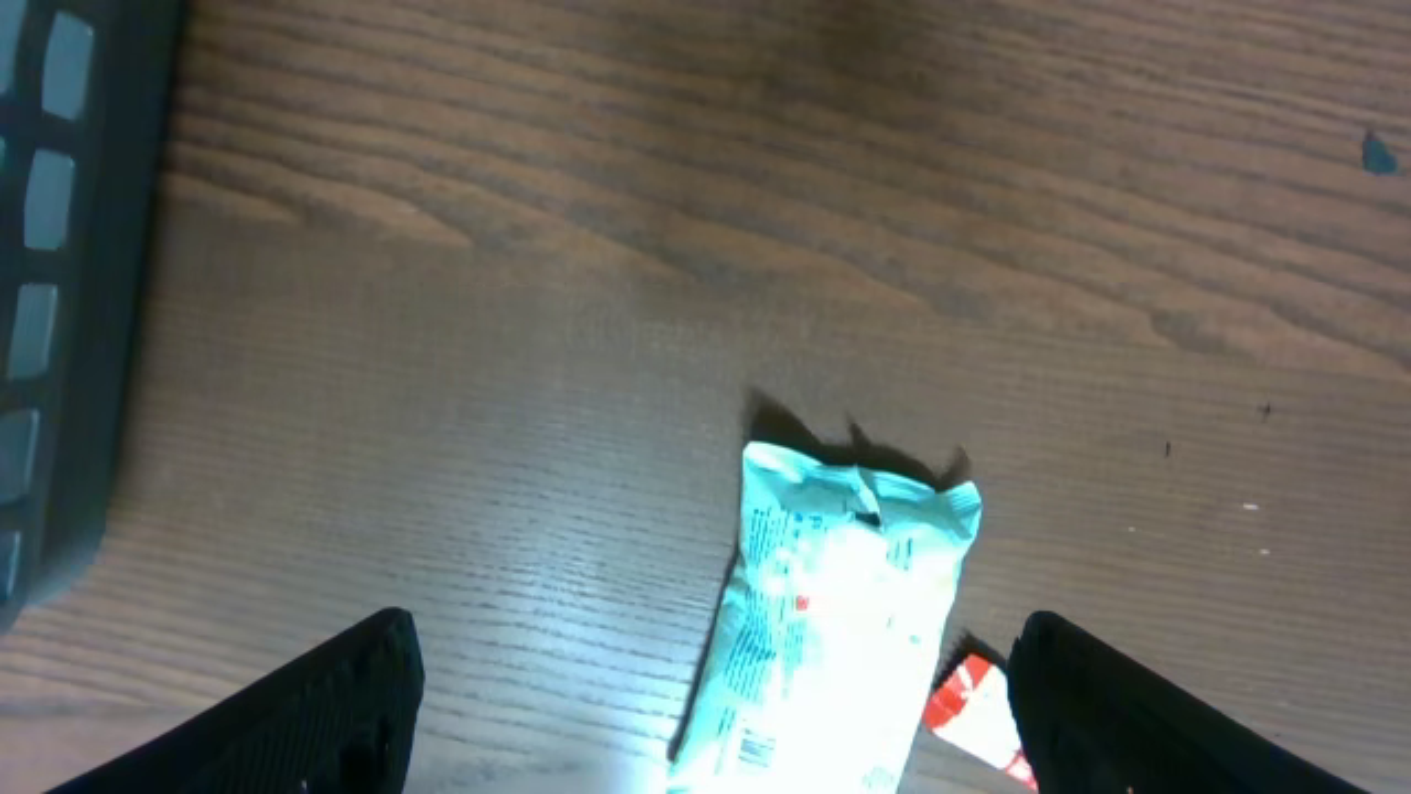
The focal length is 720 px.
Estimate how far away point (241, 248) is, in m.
0.25
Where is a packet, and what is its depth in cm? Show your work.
Position in the image: (854, 539)
Edge pixels: (720, 615), (934, 664)
Apparent size = √((934 - 720)² + (664 - 615)²) = 220 px
Actual size ≈ 7.5 cm
Depth = focal length · actual size / apparent size = 720 · 7.5 / 220 = 24.5 cm
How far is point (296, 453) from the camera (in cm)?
25.4
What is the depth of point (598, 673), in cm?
26.2
